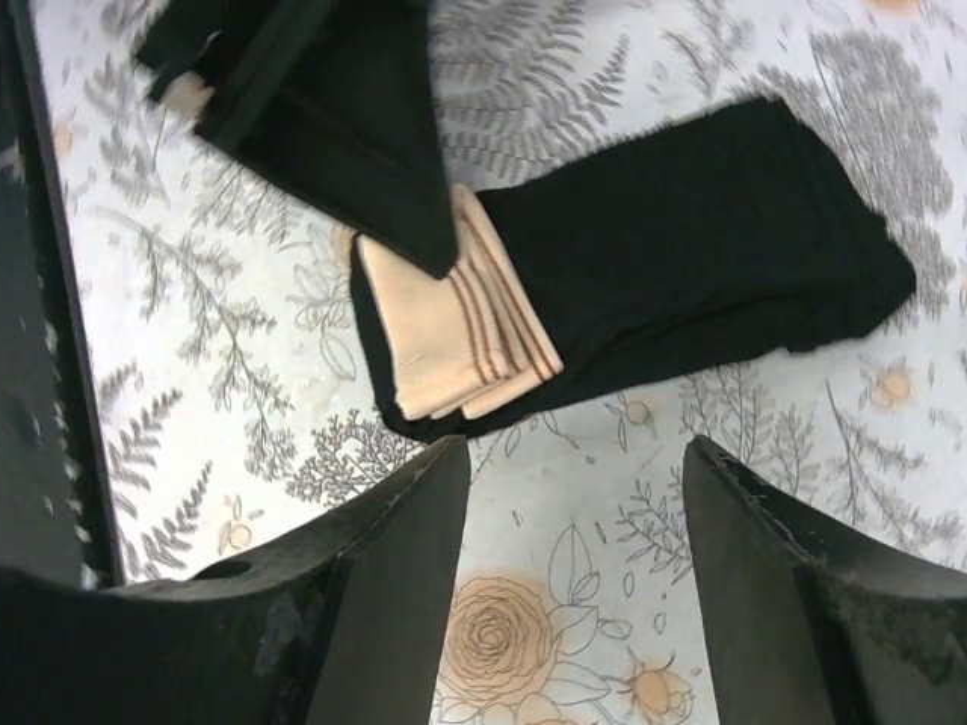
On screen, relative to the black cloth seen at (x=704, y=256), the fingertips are lower.
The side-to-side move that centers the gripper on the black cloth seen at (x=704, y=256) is 4 cm to the right.
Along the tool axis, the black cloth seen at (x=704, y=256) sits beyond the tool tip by 9 cm.
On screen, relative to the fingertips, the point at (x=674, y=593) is lower.
